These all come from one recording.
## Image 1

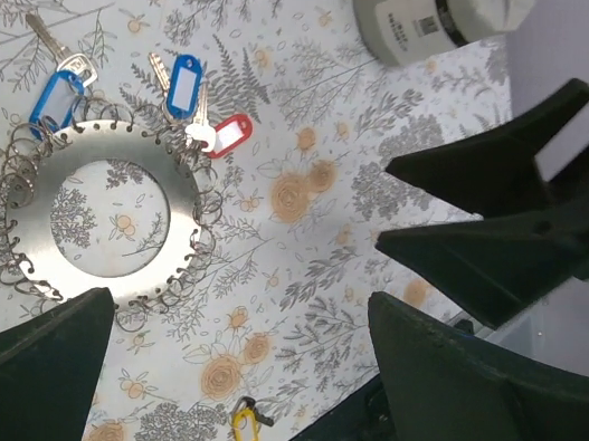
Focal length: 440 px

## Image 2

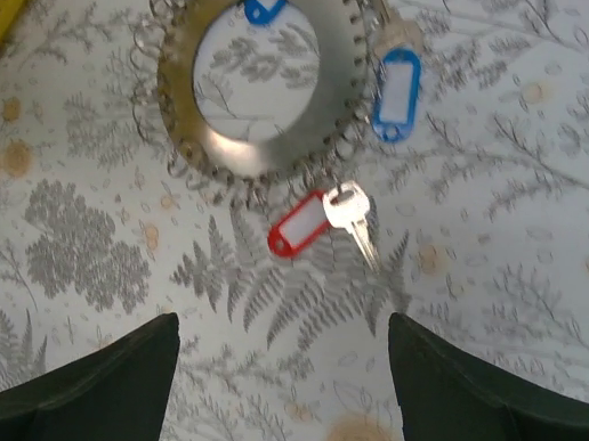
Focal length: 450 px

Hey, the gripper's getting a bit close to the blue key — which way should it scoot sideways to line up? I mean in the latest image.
Right
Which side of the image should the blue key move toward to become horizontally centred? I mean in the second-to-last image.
Right
